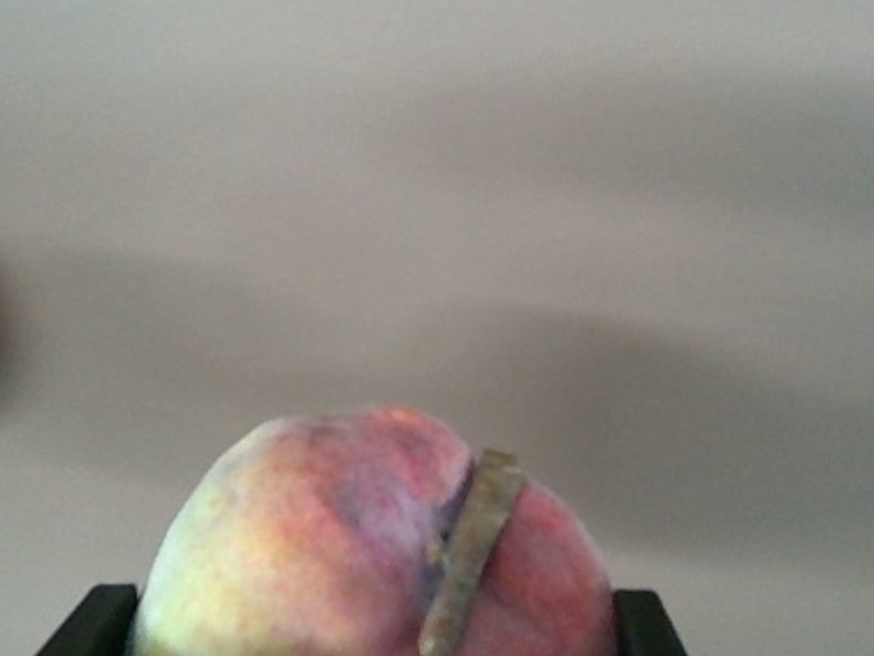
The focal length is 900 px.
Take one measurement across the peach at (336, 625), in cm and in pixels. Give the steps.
Physical span ≈ 7.3 cm
Edge pixels: (135, 625), (610, 625)
Span in the image = 610 − 135 = 475 px
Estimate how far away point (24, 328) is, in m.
0.29
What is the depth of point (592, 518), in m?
0.28
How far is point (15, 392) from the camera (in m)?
0.30
